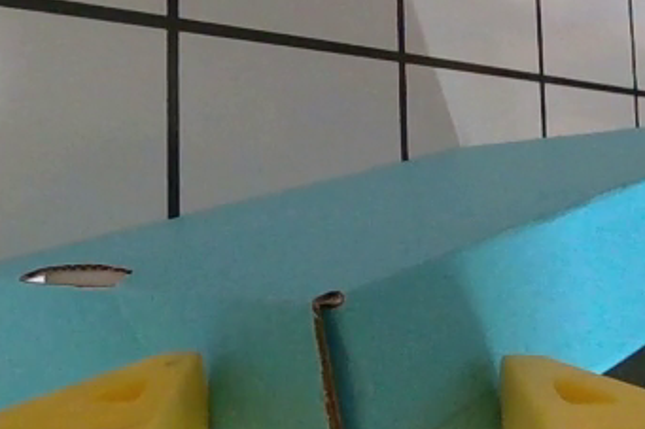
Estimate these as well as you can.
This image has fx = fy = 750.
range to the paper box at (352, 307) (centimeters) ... 9
